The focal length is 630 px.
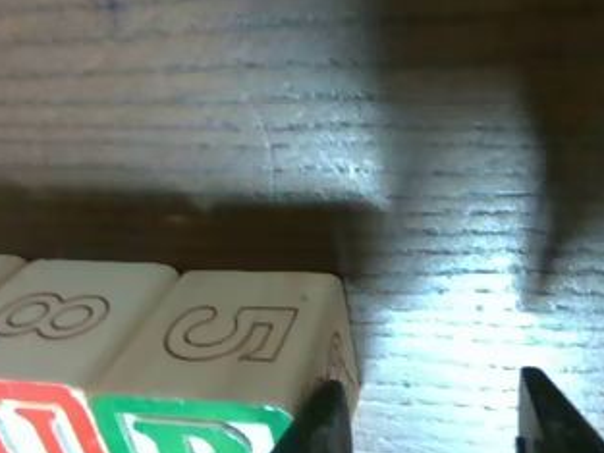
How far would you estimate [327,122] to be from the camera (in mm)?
95

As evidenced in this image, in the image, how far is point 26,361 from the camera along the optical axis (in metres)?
0.099

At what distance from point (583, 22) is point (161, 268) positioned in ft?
0.263

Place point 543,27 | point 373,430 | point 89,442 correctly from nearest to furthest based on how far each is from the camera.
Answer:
point 543,27 < point 89,442 < point 373,430

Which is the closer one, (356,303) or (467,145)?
(467,145)

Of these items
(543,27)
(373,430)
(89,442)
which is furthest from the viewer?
(373,430)

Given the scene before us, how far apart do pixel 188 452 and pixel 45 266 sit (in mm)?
47

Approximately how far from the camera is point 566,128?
0.084m

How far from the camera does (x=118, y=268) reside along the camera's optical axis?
118 millimetres

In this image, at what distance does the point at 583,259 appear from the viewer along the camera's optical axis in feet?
0.307

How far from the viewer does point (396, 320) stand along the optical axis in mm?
111

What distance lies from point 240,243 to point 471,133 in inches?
1.76

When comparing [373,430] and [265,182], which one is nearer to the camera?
[265,182]

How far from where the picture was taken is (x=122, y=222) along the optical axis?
11.7 centimetres

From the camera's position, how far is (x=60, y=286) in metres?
0.115

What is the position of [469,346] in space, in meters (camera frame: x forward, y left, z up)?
(0.109, -0.030, -0.021)

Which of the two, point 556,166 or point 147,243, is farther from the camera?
point 147,243

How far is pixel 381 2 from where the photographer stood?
0.083 m

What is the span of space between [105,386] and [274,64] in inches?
2.02

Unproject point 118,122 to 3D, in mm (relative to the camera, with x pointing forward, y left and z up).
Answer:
(106, 28, 17)

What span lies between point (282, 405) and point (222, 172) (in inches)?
1.54

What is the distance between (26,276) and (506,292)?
8.4cm

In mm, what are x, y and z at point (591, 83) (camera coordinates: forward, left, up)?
(80, -40, 20)
